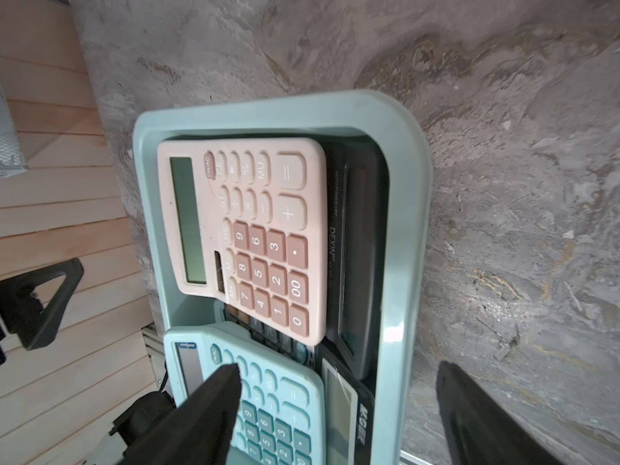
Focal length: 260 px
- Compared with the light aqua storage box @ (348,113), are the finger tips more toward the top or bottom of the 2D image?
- The finger tips are closer to the bottom edge than the light aqua storage box @ (348,113).
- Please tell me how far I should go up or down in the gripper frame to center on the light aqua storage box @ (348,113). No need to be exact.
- The gripper's vertical error to the light aqua storage box @ (348,113), expressed in its own frame, is 0.08 m up.
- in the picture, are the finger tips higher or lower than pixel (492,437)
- In the picture, the finger tips appear higher than pixel (492,437).
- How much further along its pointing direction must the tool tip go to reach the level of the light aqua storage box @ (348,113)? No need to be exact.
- The light aqua storage box @ (348,113) is 0.05 m ahead.
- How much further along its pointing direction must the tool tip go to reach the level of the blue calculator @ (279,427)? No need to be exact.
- The blue calculator @ (279,427) is 0.05 m ahead.
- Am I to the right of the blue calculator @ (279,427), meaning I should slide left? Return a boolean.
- true
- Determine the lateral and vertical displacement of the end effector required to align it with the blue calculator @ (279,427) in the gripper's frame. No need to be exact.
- To line the gripper up with the blue calculator @ (279,427) in its own frame, it should move 0.05 m left and 0.13 m down.
